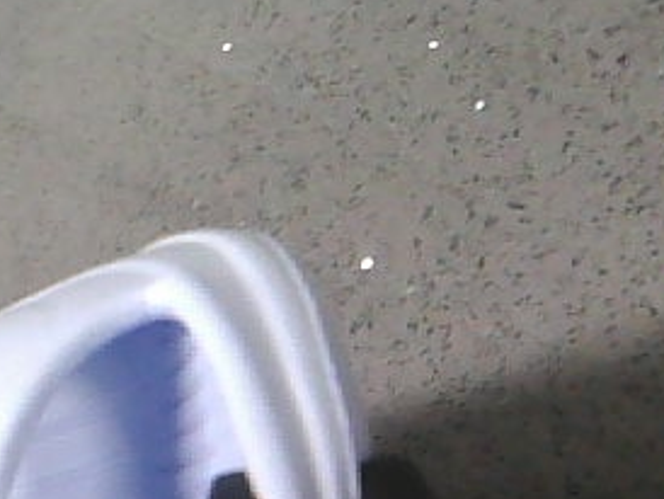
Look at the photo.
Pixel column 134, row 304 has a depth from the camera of 0.14 m.
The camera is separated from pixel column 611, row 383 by 0.30 m.
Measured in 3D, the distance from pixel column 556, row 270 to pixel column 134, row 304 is 0.20 m.
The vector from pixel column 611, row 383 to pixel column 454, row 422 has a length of 0.05 m.
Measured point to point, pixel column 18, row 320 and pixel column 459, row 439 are 0.19 m apart.
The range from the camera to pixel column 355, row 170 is 0.41 m.
